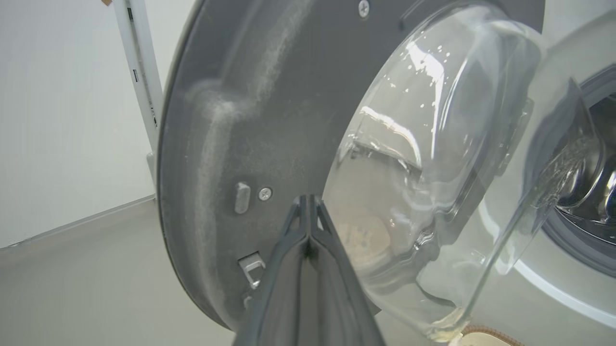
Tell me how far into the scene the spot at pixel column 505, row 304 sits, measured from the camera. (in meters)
0.437 m
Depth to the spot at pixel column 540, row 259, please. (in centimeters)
39.0 cm
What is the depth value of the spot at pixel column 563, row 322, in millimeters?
372 mm
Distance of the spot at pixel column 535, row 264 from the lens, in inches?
15.5 in
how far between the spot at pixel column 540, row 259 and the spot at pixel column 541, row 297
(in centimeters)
6.7 cm
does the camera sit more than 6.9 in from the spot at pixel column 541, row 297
yes
